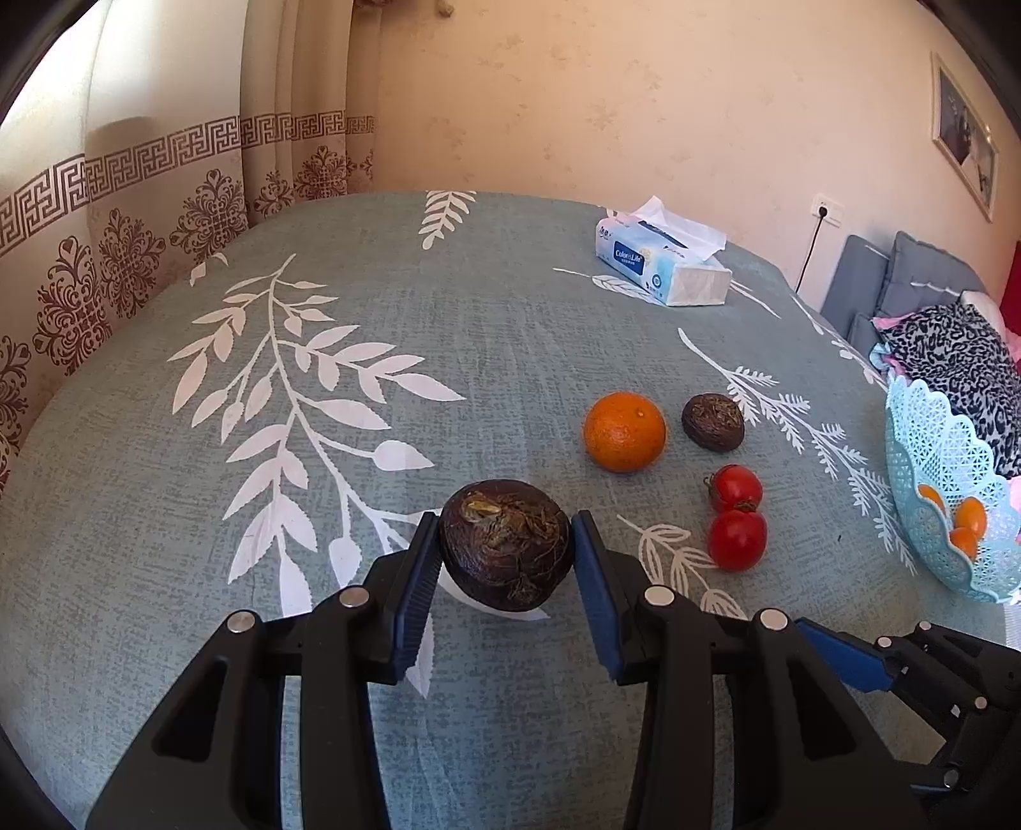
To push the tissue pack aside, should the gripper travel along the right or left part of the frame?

right

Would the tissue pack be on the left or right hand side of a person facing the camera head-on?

left

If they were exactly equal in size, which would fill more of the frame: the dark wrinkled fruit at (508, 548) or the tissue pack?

the dark wrinkled fruit

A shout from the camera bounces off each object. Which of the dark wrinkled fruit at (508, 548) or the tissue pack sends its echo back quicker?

the dark wrinkled fruit

